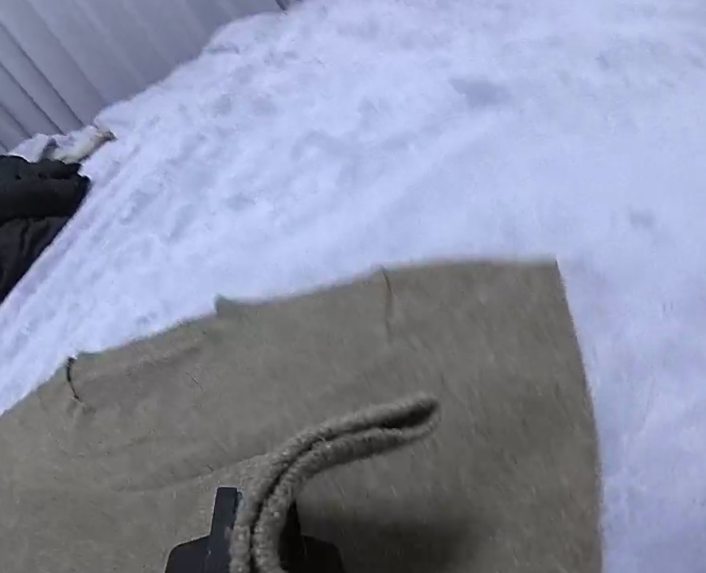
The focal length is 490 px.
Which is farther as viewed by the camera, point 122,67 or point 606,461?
point 122,67

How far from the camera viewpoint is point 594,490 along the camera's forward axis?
0.403ft

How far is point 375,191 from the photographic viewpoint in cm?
31.2

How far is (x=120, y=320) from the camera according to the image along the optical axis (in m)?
0.33

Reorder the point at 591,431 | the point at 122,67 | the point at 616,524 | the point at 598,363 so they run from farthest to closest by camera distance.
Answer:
the point at 122,67 → the point at 598,363 → the point at 591,431 → the point at 616,524

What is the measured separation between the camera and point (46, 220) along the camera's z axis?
593 mm

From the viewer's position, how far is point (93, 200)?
0.65 metres

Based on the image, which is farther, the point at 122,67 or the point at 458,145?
the point at 122,67

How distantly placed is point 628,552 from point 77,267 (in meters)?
0.50

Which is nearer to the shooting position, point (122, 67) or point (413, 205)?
point (413, 205)

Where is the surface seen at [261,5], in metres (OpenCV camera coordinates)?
(-0.259, -1.008, 1.507)

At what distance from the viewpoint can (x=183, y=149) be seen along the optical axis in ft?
1.91

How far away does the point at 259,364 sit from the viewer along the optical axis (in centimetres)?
23.6

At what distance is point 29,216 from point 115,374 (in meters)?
0.46

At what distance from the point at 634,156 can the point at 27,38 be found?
6.765ft

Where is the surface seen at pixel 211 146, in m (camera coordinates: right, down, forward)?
(-0.156, -0.168, 0.537)

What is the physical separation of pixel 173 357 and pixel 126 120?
1.04m

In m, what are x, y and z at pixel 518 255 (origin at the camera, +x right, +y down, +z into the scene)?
(0.077, -0.017, 0.220)

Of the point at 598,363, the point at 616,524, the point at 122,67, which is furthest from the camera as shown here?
the point at 122,67

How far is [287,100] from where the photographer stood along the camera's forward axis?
1.812 ft

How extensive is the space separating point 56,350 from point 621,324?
1.296ft

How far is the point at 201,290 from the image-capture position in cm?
31.7

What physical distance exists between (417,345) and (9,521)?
25.9 centimetres
